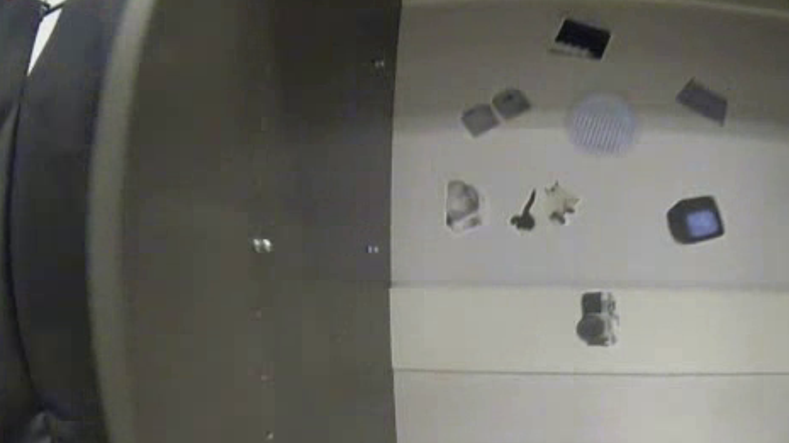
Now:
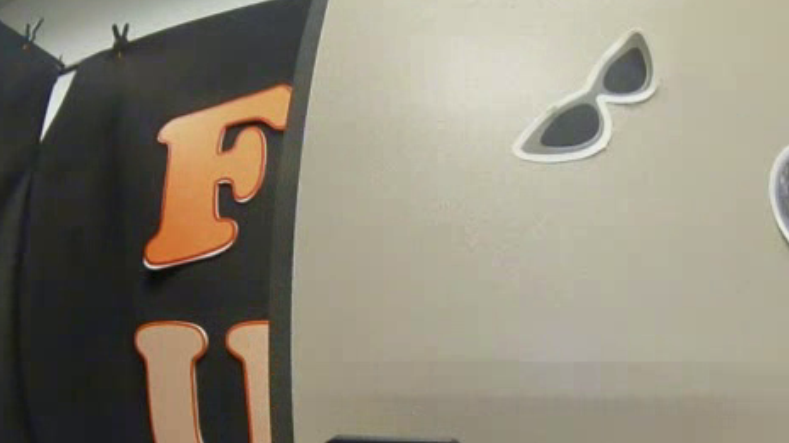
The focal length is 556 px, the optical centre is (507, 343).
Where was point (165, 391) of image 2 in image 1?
hidden
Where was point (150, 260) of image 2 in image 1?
hidden
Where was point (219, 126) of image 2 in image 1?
hidden
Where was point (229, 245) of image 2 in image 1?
hidden
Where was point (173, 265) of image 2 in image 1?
hidden
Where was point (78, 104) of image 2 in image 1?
[63, 37]
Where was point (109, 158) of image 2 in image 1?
[92, 85]
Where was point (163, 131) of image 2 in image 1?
hidden
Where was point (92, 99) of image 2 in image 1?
[76, 31]
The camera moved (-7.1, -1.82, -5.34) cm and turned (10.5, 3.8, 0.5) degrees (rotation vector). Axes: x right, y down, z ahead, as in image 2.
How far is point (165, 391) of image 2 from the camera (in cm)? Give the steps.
In image 1: hidden, so can't triangulate
Estimated depth ≈ 72.2 cm
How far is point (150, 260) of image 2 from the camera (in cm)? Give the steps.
In image 1: hidden, so can't triangulate
Estimated depth ≈ 73.4 cm
